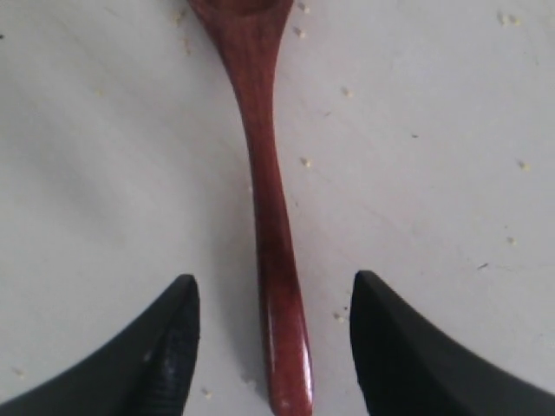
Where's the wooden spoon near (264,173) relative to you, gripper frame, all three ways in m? Left by 0.003 metres, up by 0.029 metres, forward by 0.027 metres
